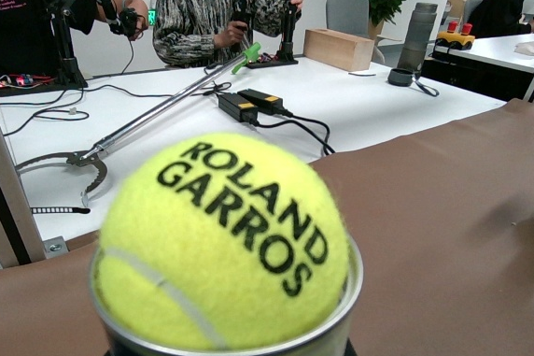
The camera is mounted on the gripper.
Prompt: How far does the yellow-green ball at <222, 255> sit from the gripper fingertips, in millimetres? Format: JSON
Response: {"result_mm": 103}

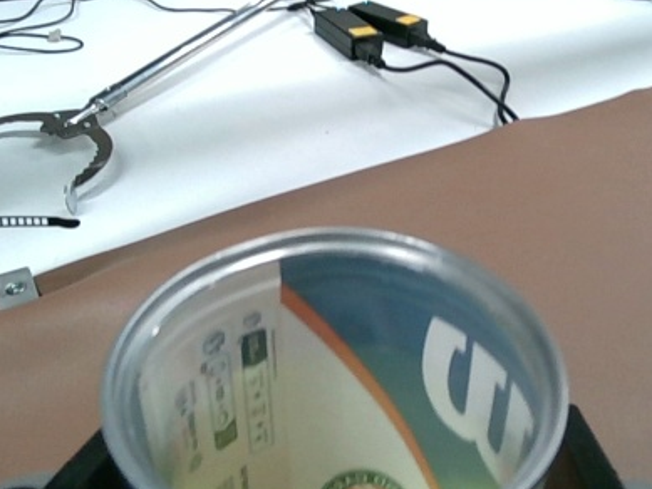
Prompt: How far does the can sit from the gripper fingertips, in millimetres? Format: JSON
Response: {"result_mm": 21}

